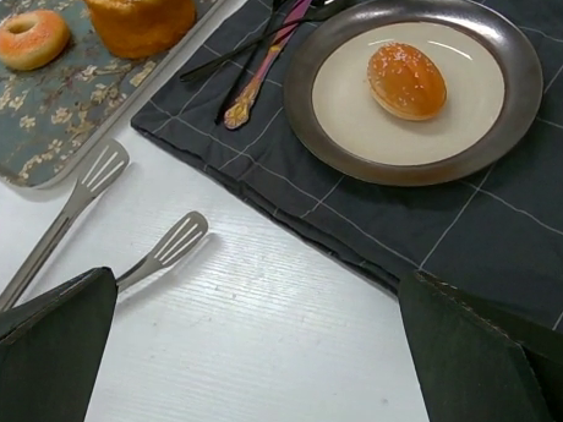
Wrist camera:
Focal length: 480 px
Is the bread located at (406, 82) less than 30 in from where the fingers end? Yes or no?
Answer:
yes
What's the left-right separation from the fingertips to the grey plate located at (463, 15)? Round it. Tell me briefly.
Answer:
Approximately 8 in to the right.
gap between jaw tips and the dark placemat located at (540, 235)? Round it. Tell me briefly.
Answer:
My estimate: 12 in.
Compute the distance along the gripper's forward axis from the finger tips to the grey plate located at (463, 15). Round it. Tell me briefly.
Answer:
14 in in the pointing direction.
